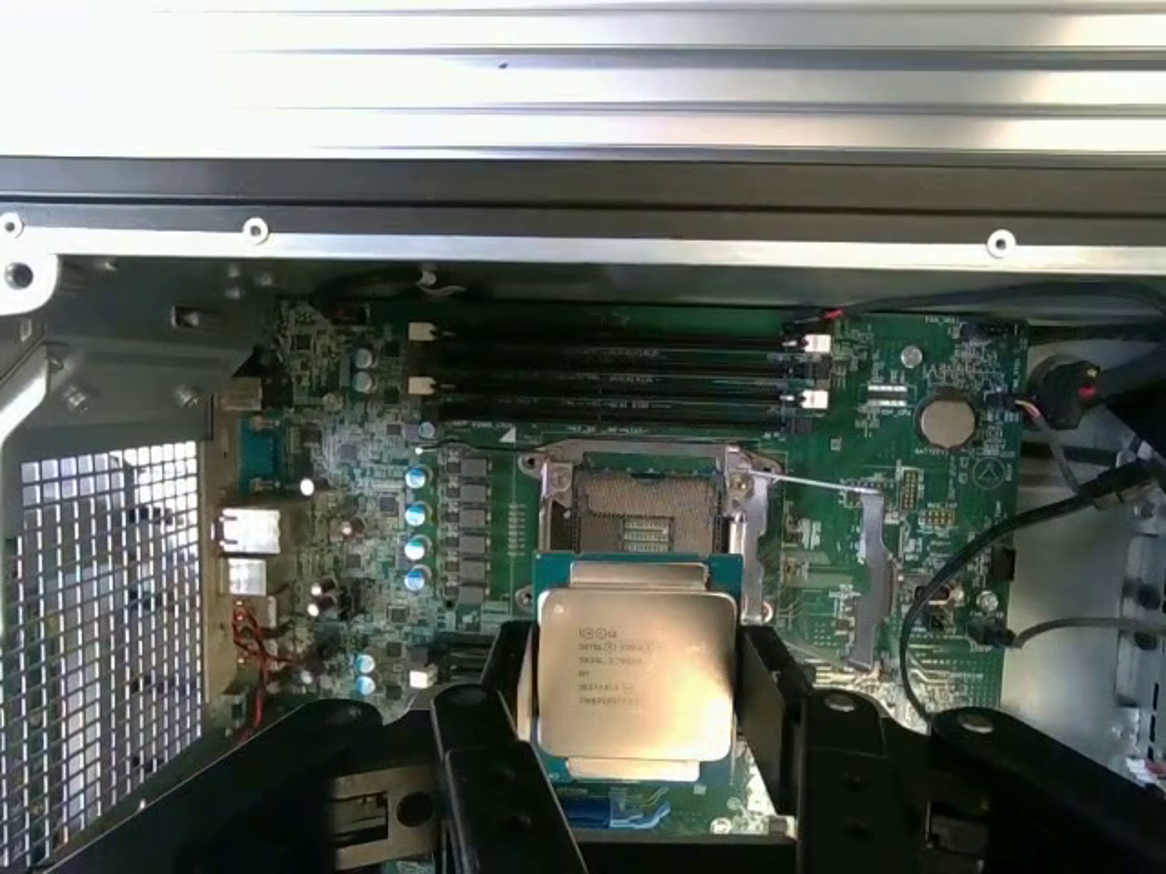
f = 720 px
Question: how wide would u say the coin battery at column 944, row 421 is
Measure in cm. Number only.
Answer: 2.3

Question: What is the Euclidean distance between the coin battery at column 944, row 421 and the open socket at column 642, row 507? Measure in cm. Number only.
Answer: 12.0

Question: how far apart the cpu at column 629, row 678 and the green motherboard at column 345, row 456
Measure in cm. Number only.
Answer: 18.9

